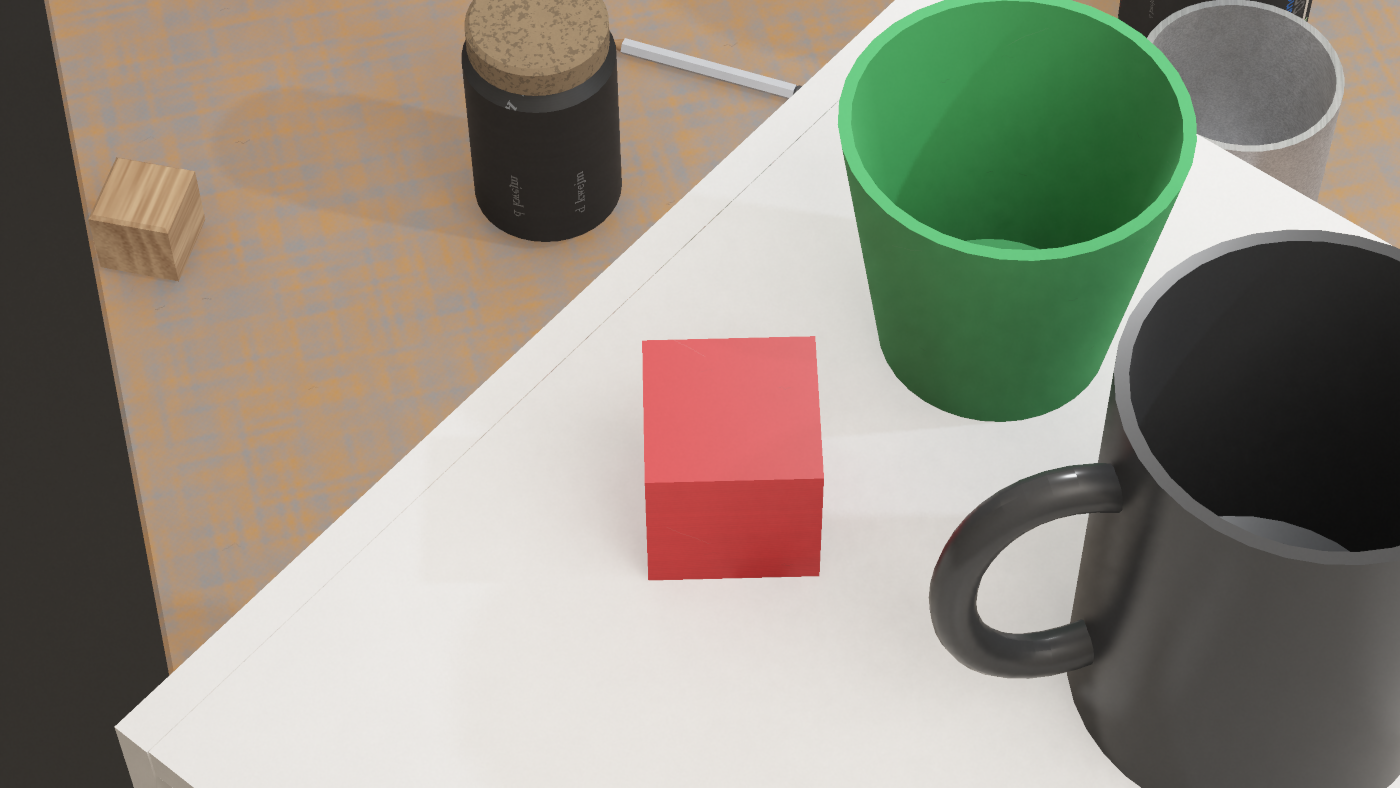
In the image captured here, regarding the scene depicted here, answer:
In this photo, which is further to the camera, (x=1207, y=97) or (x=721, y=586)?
(x=1207, y=97)

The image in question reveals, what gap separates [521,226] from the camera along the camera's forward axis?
1210 millimetres

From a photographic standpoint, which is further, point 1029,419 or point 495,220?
point 495,220

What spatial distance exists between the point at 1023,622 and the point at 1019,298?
76 mm

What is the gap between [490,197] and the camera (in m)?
1.208

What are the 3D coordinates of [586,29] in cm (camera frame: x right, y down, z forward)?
(-4.3, -13.9, 115.1)

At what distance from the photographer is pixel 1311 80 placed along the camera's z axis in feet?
3.806

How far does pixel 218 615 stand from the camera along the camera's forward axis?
44.03 inches

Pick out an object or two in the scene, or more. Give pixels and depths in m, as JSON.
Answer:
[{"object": "jar", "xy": [542, 115], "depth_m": 1.154}, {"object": "mug", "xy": [1198, 594], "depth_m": 0.597}]

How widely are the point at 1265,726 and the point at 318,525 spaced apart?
0.581 metres

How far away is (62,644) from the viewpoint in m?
2.082

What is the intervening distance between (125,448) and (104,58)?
928mm

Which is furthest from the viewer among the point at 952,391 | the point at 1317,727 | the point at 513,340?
the point at 513,340

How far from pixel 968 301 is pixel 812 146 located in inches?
4.49

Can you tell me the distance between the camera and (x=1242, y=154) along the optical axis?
43.78 inches

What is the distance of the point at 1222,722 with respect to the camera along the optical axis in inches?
24.67

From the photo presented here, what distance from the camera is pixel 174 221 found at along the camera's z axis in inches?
46.92

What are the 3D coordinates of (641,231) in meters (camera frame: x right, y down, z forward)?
(-0.024, -0.066, 1.226)
